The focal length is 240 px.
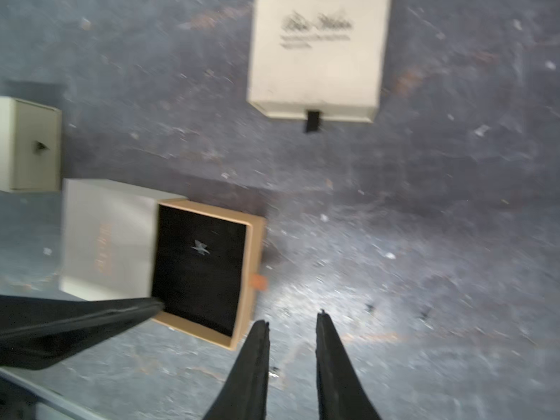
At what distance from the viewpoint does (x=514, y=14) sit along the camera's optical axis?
13.8 centimetres

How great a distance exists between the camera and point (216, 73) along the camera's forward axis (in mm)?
197

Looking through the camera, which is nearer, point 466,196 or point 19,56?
point 466,196

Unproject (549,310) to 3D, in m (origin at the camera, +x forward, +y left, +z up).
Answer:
(0.146, -0.170, -0.059)

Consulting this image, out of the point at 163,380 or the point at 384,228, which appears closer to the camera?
the point at 384,228

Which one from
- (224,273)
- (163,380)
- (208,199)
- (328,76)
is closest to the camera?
(328,76)

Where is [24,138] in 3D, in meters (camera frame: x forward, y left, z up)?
(0.226, 0.235, 0.061)

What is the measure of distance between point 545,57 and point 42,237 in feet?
1.494

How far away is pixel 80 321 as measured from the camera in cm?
13.7

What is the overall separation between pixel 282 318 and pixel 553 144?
0.212 meters

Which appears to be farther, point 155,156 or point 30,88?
point 30,88

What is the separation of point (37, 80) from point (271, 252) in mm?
299

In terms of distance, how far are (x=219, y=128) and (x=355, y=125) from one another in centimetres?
11.0

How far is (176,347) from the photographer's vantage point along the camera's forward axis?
0.232 m

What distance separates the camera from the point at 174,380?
0.774 ft

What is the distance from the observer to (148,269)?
191 millimetres

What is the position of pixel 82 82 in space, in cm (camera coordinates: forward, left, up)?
(23.8, 19.2, 11.6)

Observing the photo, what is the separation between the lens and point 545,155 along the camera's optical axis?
14.0 centimetres

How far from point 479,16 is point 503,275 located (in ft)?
0.508

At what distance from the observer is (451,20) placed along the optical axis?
14.7 cm

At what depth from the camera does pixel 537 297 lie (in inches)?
5.81

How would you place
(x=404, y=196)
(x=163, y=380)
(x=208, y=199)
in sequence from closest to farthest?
(x=404, y=196) → (x=208, y=199) → (x=163, y=380)

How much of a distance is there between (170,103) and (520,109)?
25.7cm
